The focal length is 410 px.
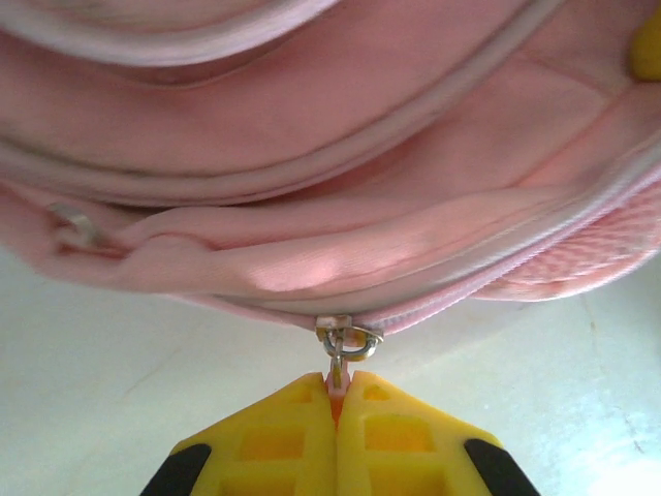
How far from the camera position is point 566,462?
20.2 centimetres

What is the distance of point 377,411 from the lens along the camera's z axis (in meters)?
0.073

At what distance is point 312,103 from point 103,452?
148mm

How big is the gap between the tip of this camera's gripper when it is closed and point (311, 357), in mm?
73

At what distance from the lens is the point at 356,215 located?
0.121 meters

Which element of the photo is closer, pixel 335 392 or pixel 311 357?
pixel 335 392

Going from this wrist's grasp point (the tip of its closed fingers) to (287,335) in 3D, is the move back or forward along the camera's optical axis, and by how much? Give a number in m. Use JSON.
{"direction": "forward", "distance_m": 0.068}

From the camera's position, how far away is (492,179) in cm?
13.5

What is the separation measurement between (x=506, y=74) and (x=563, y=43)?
0.024 meters

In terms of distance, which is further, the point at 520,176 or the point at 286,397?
the point at 520,176

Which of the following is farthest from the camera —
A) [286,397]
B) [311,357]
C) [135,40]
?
[311,357]

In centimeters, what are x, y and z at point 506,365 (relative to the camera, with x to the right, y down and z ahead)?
(8.2, 5.5, 18.8)

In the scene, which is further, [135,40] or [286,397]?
[135,40]

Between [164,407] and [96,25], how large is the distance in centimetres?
12.9

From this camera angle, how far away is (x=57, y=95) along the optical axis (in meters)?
0.119

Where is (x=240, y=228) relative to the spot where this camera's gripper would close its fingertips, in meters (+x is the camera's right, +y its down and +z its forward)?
(-0.029, -0.040, 0.030)

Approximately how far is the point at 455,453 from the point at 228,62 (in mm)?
126

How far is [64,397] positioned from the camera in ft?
0.475

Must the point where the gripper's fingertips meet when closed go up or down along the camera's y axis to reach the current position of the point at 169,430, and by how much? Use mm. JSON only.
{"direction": "down", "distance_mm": 35}

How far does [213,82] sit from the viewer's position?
132 millimetres

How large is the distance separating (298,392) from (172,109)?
0.320 ft

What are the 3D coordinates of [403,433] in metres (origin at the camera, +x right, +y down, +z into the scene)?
(0.013, 0.033, 0.072)

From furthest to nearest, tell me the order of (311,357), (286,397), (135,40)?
(311,357) → (135,40) → (286,397)

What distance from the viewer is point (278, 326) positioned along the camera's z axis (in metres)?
0.161

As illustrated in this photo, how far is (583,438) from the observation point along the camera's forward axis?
20.3 cm

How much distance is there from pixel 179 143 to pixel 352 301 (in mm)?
75

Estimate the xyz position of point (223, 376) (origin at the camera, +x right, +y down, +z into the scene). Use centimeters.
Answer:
(-4.2, 5.0, 15.8)
